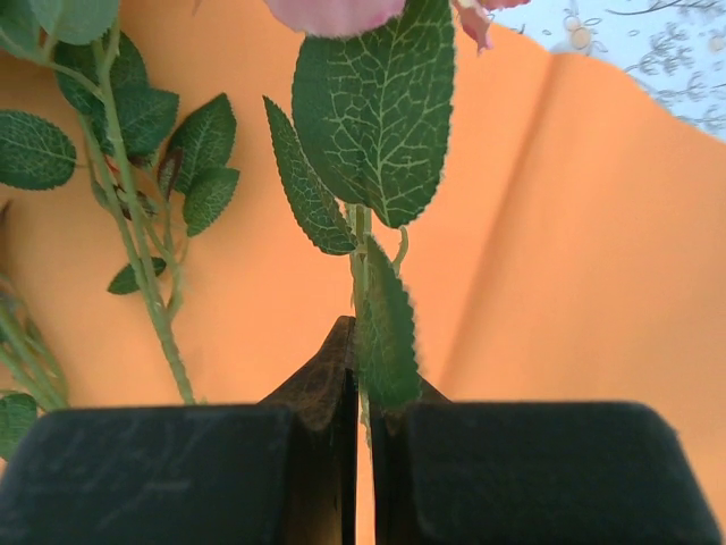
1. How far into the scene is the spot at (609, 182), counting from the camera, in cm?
25.9
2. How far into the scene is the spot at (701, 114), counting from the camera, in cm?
26.9
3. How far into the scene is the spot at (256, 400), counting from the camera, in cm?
22.7
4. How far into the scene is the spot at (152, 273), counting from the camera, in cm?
19.7
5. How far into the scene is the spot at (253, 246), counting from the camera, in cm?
22.3
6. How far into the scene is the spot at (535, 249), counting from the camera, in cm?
25.2
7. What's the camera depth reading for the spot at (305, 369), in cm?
10.0
